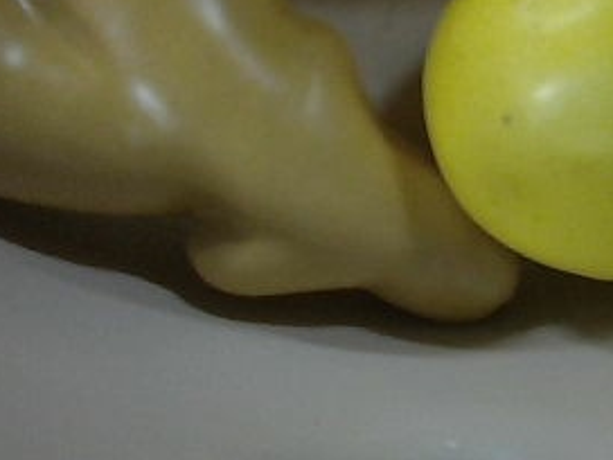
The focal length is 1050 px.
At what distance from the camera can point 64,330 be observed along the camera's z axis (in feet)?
0.45

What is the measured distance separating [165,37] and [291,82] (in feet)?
0.05

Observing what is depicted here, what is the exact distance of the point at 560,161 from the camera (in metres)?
0.12

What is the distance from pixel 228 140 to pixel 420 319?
0.04 meters

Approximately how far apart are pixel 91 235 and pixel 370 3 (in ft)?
0.20

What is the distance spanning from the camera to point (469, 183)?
0.13m

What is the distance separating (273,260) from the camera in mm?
137

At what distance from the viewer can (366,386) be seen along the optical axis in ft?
0.46

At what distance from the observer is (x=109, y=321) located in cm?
14.1

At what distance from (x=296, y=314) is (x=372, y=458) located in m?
0.03

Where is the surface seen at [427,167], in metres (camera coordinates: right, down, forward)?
(0.016, -0.008, 0.140)

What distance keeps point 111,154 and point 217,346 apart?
31 millimetres

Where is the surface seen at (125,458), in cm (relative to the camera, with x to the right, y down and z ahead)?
(-2.0, 2.6, 12.1)

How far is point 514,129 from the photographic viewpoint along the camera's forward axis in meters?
0.12

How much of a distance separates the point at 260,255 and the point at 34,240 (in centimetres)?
3.2

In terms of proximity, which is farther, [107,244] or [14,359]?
[107,244]

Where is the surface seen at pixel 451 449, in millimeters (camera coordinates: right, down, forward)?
(18, 28, 132)

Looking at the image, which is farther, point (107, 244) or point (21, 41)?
point (107, 244)

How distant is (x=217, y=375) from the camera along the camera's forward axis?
139 millimetres

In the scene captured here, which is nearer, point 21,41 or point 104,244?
point 21,41

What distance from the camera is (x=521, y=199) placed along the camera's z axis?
0.13m
